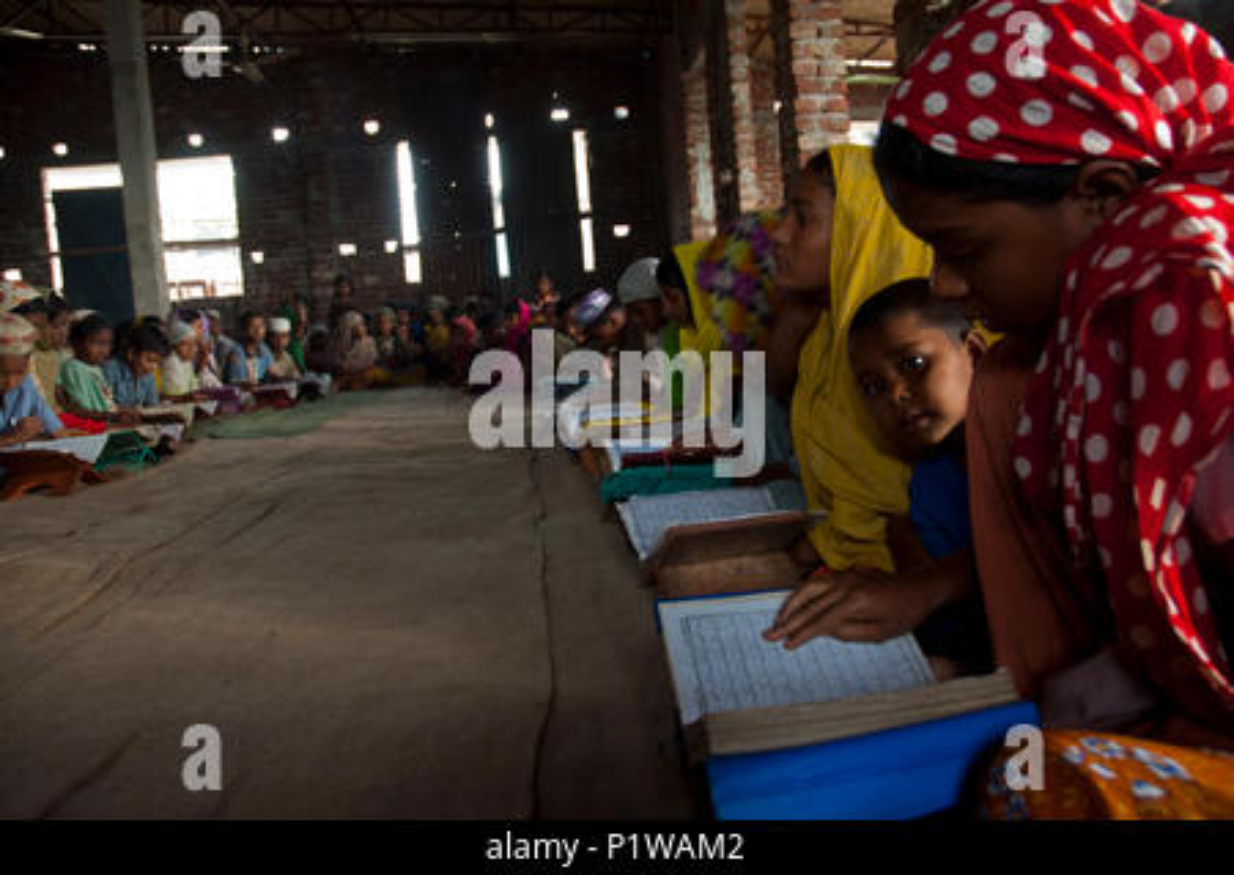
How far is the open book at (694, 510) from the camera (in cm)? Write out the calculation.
Opposite edges: (627, 537), (766, 487)
Real size ≈ 33.6 cm
Size in the image = √((766 − 627)² + (537 − 487)²) = 148 px
Focal length ≈ 870 px
Depth = focal length × real size ÷ size in the image = 870 × 33.6 ÷ 148 = 197.5 cm
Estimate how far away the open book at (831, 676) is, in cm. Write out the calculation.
Opposite edges: (675, 707), (1008, 678)
Real size ≈ 37.0 cm
Size in the image = √((1008 − 675)² + (707 − 678)²) = 334 px
Depth = focal length × real size ÷ size in the image = 870 × 37.0 ÷ 334 = 96.4 cm
